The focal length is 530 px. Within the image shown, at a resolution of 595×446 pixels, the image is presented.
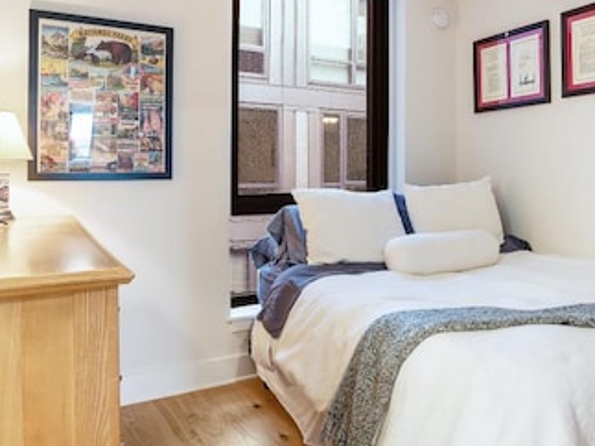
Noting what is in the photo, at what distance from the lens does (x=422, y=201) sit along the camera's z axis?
288 centimetres

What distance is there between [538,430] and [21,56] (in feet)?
8.50

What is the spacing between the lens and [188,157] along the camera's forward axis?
2899 millimetres

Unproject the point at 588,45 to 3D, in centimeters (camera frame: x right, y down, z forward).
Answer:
(154, -95, 256)

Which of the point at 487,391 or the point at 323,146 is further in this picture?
the point at 323,146

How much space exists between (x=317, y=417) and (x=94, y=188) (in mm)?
1501

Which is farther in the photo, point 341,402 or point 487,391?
point 341,402

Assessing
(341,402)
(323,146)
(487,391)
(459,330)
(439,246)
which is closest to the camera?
(487,391)

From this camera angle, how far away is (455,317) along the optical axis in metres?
1.63

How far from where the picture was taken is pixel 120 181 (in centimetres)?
279

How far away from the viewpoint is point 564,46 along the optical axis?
8.80 feet

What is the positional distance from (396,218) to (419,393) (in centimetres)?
147

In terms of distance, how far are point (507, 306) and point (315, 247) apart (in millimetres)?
1078

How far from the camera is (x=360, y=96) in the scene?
4.02m

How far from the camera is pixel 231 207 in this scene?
3239mm

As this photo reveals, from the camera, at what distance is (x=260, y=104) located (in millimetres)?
3838

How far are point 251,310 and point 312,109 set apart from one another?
159cm

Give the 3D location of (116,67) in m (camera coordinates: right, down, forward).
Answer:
(-0.85, -0.76, 2.73)

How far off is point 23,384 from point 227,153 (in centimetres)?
207

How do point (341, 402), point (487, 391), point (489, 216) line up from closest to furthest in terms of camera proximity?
point (487, 391) < point (341, 402) < point (489, 216)

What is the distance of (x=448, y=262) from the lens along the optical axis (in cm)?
244

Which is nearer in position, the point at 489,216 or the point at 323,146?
the point at 489,216

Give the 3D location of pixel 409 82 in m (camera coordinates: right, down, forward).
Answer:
(0.75, -0.94, 3.42)
